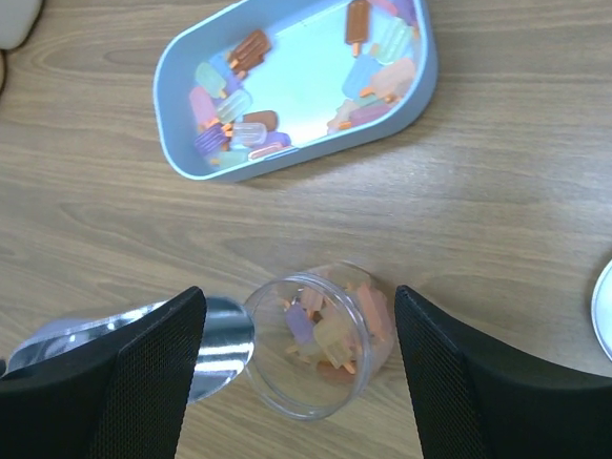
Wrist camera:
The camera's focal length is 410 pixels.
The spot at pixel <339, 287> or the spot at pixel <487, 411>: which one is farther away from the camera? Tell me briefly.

The more distant is the spot at pixel <339, 287>.

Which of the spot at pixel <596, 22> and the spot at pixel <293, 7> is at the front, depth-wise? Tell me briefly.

Should be the spot at pixel <596, 22>.

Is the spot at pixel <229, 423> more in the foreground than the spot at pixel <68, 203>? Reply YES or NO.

YES

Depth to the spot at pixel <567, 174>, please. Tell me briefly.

Approximately 8.5 inches.

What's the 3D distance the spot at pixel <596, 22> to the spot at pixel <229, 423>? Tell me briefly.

It's about 14.2 inches.

